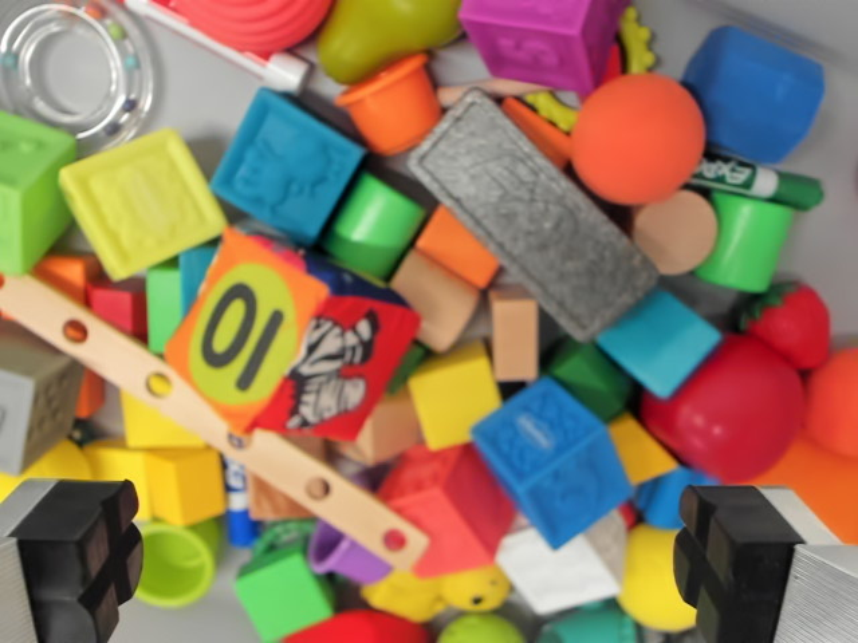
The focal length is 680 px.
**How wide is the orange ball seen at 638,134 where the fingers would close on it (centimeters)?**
approx. 6 cm

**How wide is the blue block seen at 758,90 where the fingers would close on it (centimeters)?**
approx. 7 cm

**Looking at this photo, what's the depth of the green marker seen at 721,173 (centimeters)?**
approx. 36 cm

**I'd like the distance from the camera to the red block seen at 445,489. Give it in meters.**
approx. 0.35 m

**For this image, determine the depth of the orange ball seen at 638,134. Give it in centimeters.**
approx. 30 cm

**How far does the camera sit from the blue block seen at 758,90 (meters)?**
approx. 0.32 m

